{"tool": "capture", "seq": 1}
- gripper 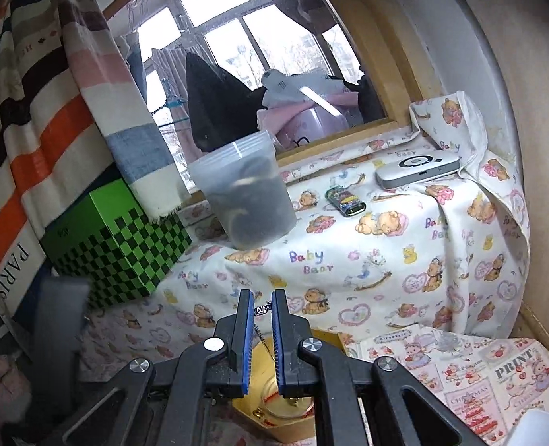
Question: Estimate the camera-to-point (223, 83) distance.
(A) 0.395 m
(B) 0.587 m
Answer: B

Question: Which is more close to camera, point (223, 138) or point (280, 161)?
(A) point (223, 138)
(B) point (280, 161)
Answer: B

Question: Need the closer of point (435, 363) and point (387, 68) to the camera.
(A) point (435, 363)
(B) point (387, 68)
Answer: A

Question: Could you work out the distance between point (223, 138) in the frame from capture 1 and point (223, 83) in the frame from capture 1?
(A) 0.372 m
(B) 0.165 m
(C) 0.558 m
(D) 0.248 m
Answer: D

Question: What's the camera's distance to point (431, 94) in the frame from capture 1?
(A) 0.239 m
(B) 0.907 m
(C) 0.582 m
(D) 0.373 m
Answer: A

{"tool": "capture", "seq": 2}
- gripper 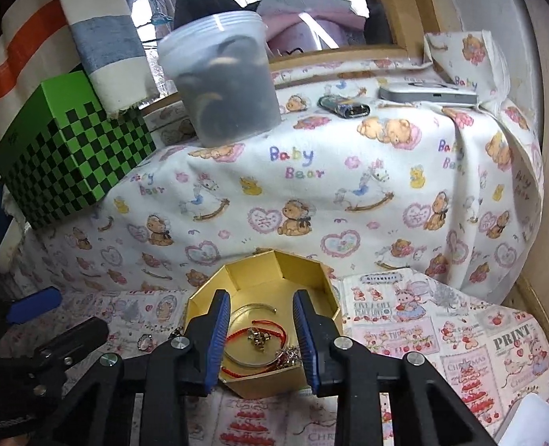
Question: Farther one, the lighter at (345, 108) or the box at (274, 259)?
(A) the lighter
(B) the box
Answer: B

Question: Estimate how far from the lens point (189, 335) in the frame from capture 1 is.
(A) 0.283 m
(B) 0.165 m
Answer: A

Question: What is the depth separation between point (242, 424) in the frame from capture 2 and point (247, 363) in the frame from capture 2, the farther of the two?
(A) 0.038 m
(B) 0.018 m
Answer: A

